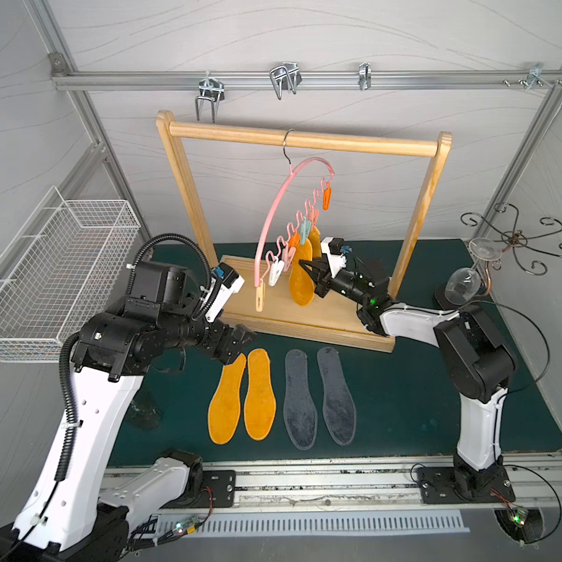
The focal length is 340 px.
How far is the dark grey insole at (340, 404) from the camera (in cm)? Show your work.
Physical size ≈ 20.4 cm
Opposite edges: (338, 362), (341, 445)
Apparent size = √((341 − 338)² + (445 − 362)²) = 83 px
Distance = focal length × physical size / apparent size = 340 × 20.4 / 83 = 83.6 cm
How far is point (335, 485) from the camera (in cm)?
76.6
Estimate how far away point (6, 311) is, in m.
0.62
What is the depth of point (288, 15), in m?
0.75
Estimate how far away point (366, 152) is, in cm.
62.4
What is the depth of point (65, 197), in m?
0.78
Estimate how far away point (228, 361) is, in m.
0.55
